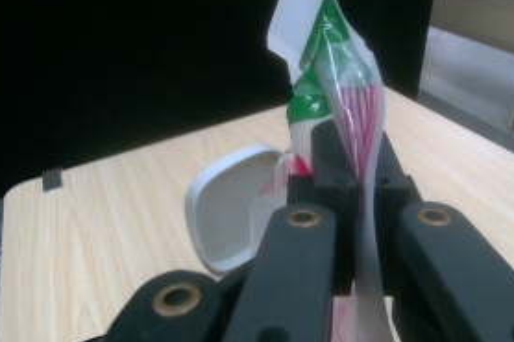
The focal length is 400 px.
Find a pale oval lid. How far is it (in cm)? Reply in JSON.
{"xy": [230, 202], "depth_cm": 24.2}
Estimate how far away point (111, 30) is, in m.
0.97
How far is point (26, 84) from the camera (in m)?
0.93
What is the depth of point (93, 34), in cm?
95.3
